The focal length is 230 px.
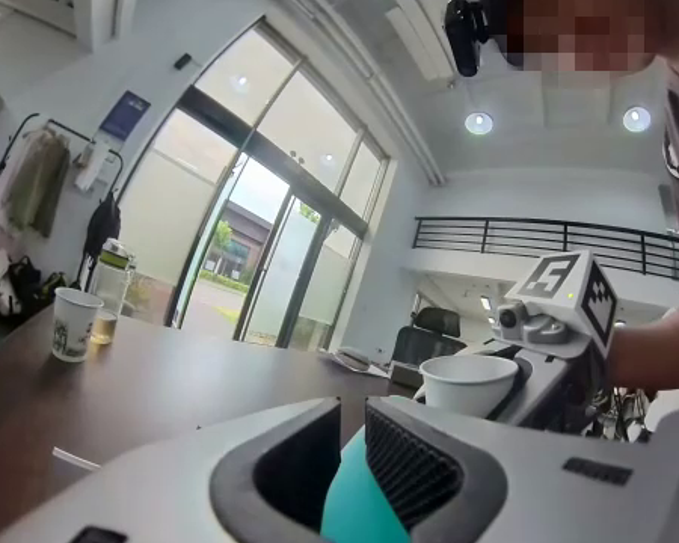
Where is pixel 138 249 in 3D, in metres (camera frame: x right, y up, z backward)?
(-2.049, 0.244, -1.899)

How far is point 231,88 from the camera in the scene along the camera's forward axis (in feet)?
7.427

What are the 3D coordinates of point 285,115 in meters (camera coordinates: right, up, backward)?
(-0.755, 2.193, -2.831)

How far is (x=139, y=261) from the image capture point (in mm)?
1920

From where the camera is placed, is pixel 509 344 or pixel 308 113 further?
pixel 308 113

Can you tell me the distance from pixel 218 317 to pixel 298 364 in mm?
2375

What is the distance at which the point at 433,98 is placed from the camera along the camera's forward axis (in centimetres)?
360.0

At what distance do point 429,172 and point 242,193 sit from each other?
389.2 centimetres

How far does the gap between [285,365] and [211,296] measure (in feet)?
7.754

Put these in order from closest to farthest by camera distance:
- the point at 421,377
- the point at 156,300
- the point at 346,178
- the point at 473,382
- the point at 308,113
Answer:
the point at 473,382 < the point at 421,377 < the point at 156,300 < the point at 308,113 < the point at 346,178

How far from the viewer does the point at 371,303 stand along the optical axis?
4121 millimetres

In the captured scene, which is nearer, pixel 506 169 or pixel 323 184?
pixel 323 184

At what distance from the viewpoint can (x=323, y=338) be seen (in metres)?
3.759

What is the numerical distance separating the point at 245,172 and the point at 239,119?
65.2 cm

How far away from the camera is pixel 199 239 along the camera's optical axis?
2.324 m

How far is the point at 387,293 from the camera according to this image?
4.413 metres

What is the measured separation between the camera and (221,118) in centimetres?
222.6

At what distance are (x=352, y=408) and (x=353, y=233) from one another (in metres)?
3.681

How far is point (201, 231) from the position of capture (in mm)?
2316

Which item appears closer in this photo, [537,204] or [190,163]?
[190,163]

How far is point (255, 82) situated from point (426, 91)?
3040mm

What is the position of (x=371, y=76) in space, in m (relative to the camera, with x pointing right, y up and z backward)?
(0.491, 3.122, -3.001)

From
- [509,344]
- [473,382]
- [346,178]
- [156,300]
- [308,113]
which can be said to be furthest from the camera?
[346,178]
